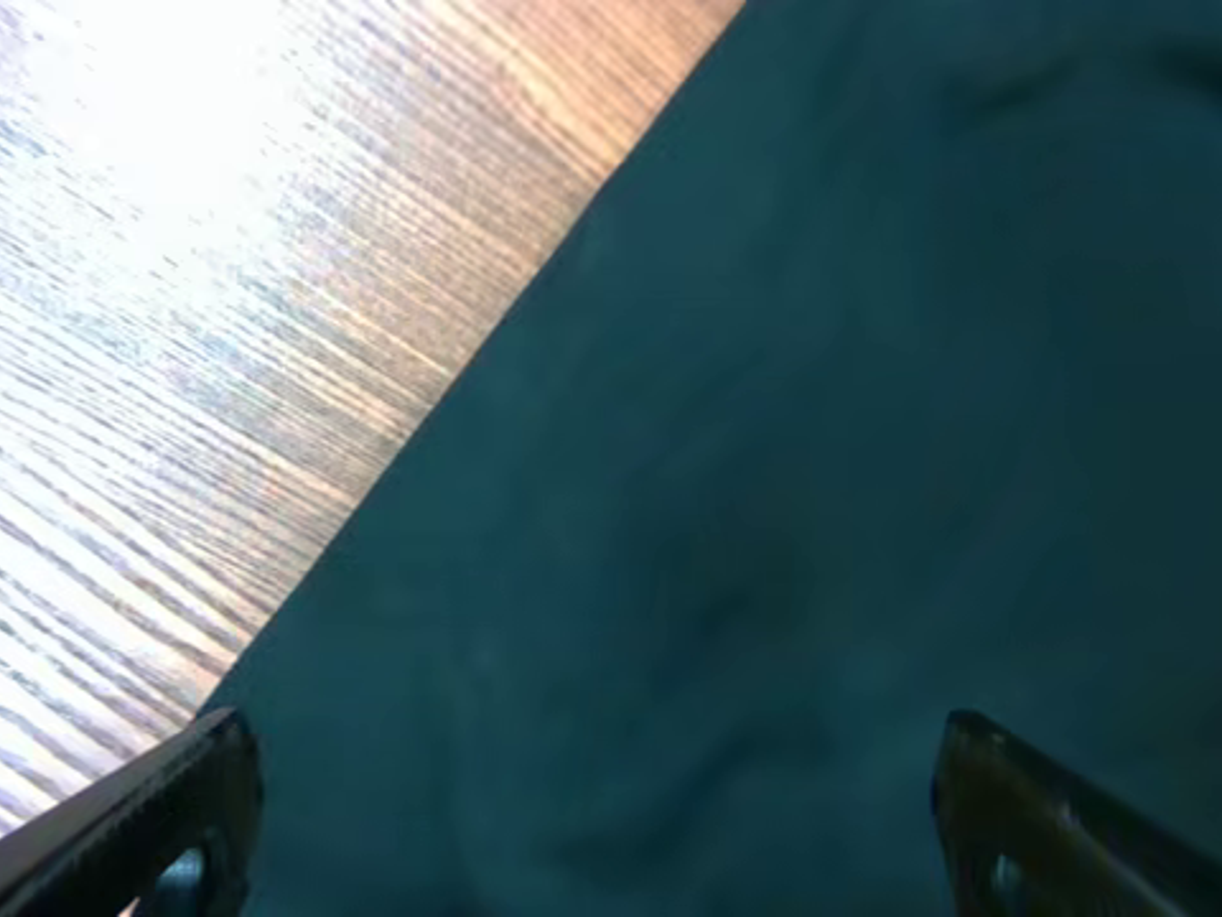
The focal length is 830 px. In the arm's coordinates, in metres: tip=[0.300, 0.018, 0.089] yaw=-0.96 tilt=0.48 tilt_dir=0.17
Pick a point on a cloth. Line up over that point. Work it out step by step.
Cloth: pixel (917, 434)
Where the gripper would land: (507, 592)
Error right in the picture ≈ 0.105 m
Error up in the picture ≈ 0.038 m
Picture right, in the arm's axes = (cos(yaw), sin(yaw)) = (cos(-0.96), sin(-0.96)) = (0.574, -0.819)
Picture up, in the arm's axes = (-sin(yaw), cos(yaw)) = (0.819, 0.574)
Move = error right × picture right + error up × picture up = 0.105 × (0.574, -0.819) + 0.038 × (0.819, 0.574) = (0.091, -0.064) m
New position = tip + move = (0.300, 0.018) + (0.091, -0.064) = (0.391, -0.046) m
Length of the move = √(0.091² + (-0.064)²) = 0.111 m
Lined up to begin with (within 0.02 m)? 0.111 ≥ 0.02, so no
